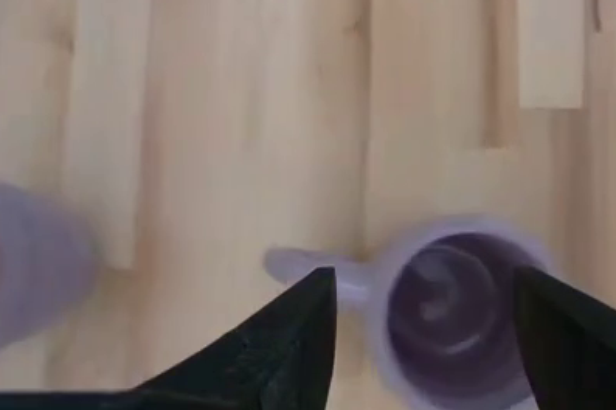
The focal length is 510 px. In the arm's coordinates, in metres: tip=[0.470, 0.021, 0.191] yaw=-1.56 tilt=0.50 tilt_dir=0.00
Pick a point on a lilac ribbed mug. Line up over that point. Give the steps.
Lilac ribbed mug: at (433, 295)
Going straight down, the gripper lands at: (397, 275)
Error right in the image ≈ 0.020 m
Error up in the image ≈ -0.011 m
Image right, in the arm's axes = (cos(yaw), sin(yaw)) = (cos(-1.56), sin(-1.56)) = (0.011, -1.000)
Image up, in the arm's axes = (-sin(yaw), cos(yaw)) = (1.000, 0.011)
Move = error right × image right + error up × image up = 0.020 × (0.011, -1.000) + (-0.011) × (1.000, 0.011) = (-0.011, -0.020) m
New position = tip + move = (0.470, 0.021) + (-0.011, -0.020) = (0.459, 0.001) m
Distance to move = √((-0.011)² + (-0.020)²) = 0.023 m
Already lined up (within 0.02 m)? 0.023 ≥ 0.02, so no
